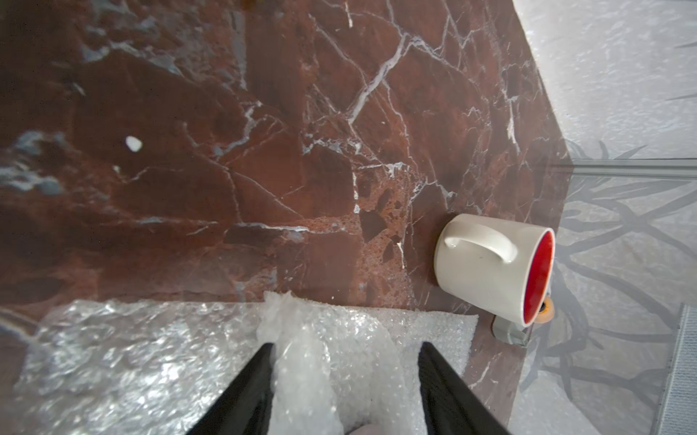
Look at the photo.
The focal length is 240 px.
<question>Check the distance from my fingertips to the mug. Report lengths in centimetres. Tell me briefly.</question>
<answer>16.4 cm away.</answer>
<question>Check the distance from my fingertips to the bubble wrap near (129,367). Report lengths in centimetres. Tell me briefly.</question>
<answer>9.7 cm away.</answer>
